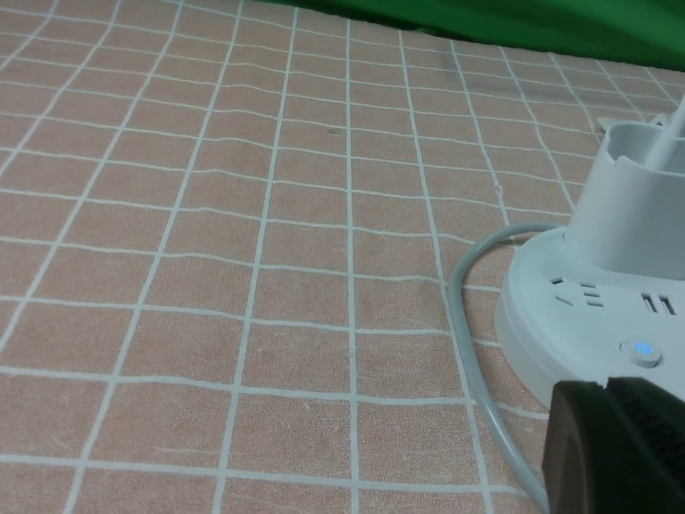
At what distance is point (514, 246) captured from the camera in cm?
36.7

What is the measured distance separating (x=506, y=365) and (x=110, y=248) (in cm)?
20.1

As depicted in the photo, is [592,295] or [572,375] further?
[592,295]

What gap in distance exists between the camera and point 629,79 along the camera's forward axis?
58.6cm

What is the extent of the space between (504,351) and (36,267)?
0.734 feet

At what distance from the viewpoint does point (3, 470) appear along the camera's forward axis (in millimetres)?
229

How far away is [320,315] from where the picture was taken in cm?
30.6

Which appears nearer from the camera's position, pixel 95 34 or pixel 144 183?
pixel 144 183

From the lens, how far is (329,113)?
0.468 metres

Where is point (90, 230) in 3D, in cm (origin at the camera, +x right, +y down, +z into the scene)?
(-12.9, -1.4, 33.6)

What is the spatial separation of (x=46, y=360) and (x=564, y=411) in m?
0.226

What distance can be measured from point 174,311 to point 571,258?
19.0 cm

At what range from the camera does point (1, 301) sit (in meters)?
0.290

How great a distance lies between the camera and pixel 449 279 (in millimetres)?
333

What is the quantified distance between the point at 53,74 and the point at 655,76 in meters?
0.516

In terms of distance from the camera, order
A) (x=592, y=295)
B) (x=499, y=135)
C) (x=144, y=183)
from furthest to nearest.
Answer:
(x=499, y=135) → (x=144, y=183) → (x=592, y=295)

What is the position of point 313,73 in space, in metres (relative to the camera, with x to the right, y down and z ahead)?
(-0.023, -0.147, 0.519)

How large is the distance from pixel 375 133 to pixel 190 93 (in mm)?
135

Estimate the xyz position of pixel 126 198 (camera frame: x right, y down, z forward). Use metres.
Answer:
(-0.119, -0.032, 0.360)

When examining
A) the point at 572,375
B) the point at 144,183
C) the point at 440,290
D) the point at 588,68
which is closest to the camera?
the point at 572,375

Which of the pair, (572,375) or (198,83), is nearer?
(572,375)

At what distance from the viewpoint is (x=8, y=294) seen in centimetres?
29.5

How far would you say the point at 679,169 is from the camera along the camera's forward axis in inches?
11.95
